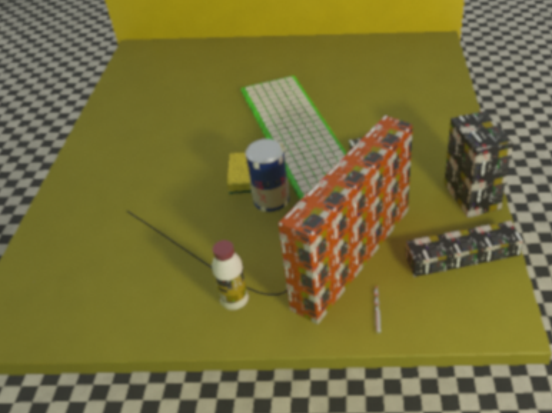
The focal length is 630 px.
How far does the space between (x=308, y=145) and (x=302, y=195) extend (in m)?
0.148

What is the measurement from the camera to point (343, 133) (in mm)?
1304

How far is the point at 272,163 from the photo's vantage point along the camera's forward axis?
1069 mm

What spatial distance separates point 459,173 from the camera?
107.2cm

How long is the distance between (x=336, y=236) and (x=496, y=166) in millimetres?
326

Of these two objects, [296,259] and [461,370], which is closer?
[296,259]

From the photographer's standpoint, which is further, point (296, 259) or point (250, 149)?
point (250, 149)

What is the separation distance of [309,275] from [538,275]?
44.64 inches

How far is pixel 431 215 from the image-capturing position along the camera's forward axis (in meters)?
1.099

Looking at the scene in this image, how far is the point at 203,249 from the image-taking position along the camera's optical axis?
1.096 m

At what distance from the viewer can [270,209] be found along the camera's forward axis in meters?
1.137

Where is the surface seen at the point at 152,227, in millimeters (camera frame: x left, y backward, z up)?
(218, -1145, -38)

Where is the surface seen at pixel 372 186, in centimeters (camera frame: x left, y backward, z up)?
(-14.6, -94.0, 3.0)

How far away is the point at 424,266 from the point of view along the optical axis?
98.4cm

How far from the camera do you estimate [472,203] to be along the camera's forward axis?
1.063m

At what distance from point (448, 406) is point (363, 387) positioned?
0.691 ft
